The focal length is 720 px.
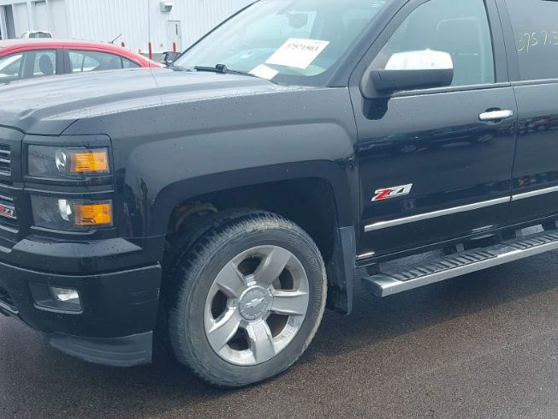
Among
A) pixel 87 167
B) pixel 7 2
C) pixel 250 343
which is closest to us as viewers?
pixel 87 167

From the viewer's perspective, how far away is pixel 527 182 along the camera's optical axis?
4284 mm

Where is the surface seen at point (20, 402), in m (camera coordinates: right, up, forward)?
(-1.20, -0.89, 3.37)

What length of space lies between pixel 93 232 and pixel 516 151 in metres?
2.47

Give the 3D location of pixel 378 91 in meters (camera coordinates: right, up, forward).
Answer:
(0.49, 0.58, 3.52)

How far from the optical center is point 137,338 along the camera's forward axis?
10.3 ft

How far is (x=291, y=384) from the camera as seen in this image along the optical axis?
3.56m

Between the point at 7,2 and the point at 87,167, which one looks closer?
the point at 87,167

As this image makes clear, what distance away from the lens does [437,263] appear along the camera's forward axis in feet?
13.4

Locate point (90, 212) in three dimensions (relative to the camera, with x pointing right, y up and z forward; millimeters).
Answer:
(-752, -15, 2929)

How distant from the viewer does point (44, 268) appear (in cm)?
299

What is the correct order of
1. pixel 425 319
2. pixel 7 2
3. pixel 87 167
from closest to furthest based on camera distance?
pixel 87 167, pixel 425 319, pixel 7 2

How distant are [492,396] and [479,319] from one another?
102 cm

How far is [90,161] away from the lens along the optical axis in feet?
9.49

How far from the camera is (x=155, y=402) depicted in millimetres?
3379

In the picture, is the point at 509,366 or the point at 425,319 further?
the point at 425,319

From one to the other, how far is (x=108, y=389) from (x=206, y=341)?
2.02 feet

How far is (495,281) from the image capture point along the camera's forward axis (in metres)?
5.06

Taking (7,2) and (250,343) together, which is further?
(7,2)

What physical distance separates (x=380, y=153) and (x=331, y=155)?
0.31m

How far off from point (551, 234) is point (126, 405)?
9.80 ft

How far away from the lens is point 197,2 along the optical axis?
114 ft

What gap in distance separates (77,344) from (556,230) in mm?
3282
